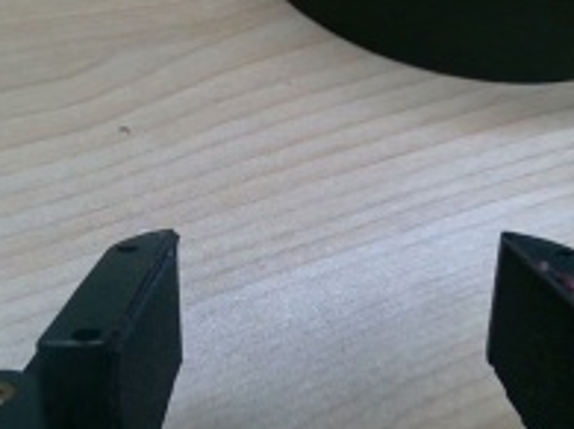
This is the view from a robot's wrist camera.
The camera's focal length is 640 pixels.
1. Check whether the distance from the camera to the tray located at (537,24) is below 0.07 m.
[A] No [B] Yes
A
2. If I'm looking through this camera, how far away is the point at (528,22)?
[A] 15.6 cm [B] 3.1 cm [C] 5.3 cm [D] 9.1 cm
A
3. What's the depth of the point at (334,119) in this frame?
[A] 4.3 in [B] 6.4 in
B
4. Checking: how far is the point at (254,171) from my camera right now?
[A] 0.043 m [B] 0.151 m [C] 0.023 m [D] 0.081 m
B
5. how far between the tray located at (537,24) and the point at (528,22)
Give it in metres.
0.003 m
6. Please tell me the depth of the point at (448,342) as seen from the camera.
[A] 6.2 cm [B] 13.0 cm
B
